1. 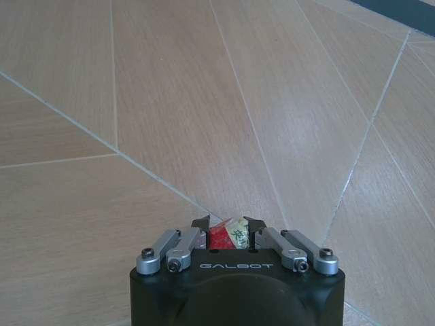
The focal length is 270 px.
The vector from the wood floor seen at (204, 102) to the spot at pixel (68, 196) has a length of 6.2 inches.
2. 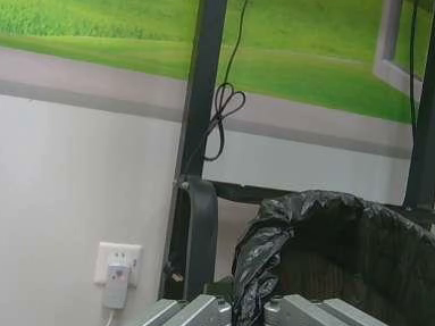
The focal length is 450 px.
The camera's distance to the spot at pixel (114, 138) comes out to 34.3 inches.
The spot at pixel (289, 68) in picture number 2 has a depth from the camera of 38.1 inches.
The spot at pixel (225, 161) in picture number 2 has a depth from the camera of 36.9 inches.
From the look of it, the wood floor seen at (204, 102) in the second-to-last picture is 11.1 inches from the camera.
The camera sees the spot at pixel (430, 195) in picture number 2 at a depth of 37.0 inches.
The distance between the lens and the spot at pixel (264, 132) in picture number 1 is 10.8 inches.
